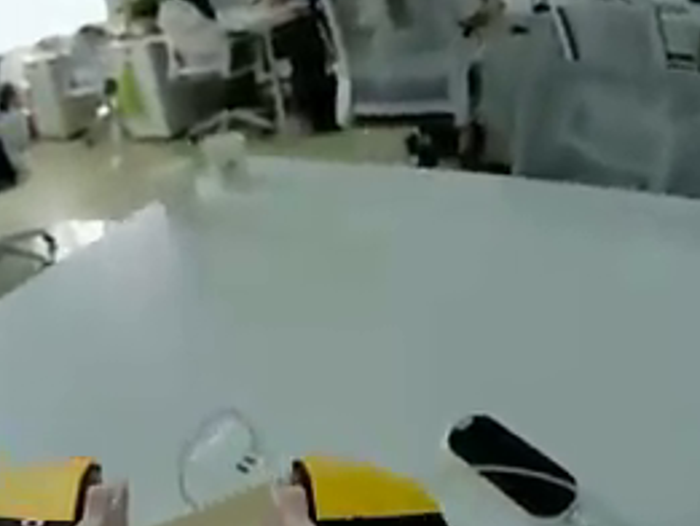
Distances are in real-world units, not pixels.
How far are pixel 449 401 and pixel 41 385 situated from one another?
1.358 ft

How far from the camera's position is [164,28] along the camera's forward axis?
313.1 centimetres

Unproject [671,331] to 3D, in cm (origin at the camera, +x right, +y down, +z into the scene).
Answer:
(33.4, 7.6, 51.3)

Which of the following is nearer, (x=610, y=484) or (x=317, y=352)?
(x=610, y=484)

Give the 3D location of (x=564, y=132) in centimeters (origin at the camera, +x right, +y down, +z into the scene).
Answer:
(35.7, -19.5, 86.3)

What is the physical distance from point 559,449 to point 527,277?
24.8 cm

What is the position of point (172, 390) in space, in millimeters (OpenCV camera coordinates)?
(-166, 127, 524)

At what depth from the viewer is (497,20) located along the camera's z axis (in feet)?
7.373

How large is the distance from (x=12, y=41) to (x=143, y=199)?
9.102 ft

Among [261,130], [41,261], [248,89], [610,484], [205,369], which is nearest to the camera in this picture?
[610,484]

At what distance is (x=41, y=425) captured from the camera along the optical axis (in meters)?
0.480

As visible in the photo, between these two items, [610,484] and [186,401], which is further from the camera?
[186,401]

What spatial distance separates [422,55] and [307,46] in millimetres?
2113

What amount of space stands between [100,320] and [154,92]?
3.355 metres

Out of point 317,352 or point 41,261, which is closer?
point 317,352

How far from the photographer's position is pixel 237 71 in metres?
3.416

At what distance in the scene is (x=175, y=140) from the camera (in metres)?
3.784

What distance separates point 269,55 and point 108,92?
1.362m

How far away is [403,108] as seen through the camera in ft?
6.548

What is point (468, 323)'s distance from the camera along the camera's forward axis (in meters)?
0.576

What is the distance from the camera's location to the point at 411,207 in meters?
0.810

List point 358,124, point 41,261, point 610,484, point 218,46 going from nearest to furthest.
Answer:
point 610,484 < point 358,124 < point 41,261 < point 218,46

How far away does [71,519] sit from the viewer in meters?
0.076
